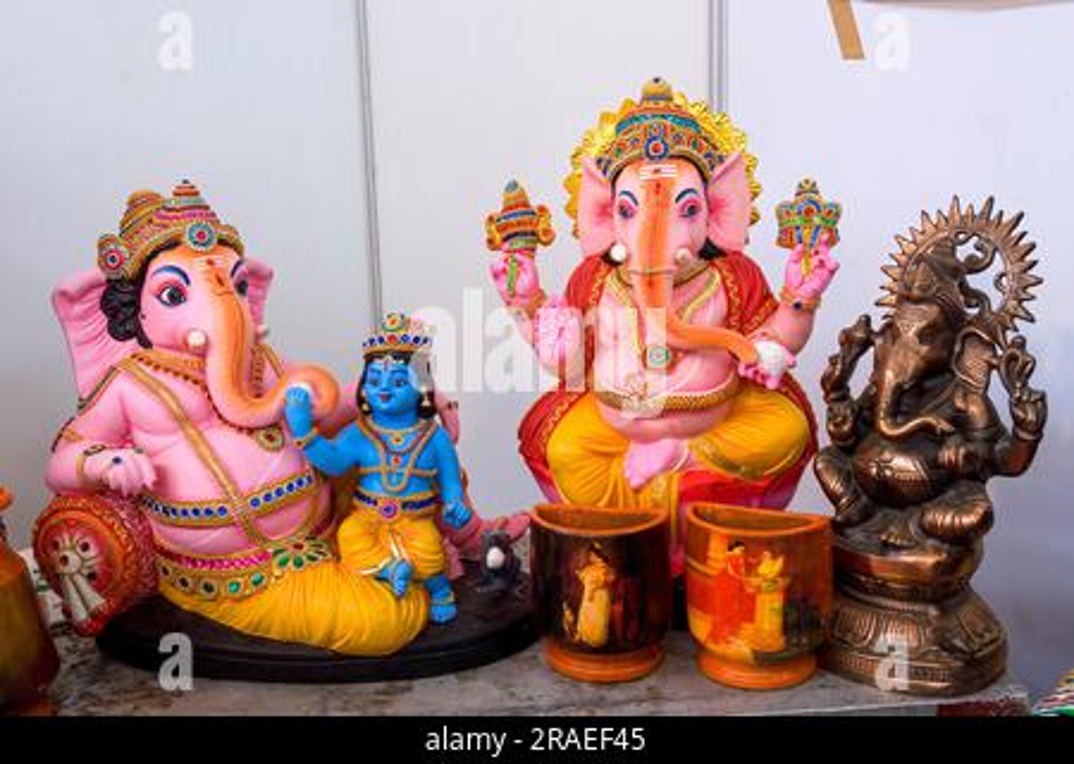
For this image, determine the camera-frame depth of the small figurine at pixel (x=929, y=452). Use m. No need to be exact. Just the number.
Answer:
1.06
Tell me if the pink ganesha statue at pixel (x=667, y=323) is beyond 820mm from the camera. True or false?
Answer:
true
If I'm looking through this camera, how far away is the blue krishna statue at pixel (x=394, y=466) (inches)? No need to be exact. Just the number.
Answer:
43
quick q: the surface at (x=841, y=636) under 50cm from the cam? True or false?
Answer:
false
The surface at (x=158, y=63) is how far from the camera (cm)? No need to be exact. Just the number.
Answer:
141
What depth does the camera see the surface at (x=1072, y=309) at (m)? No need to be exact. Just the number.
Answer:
1.26
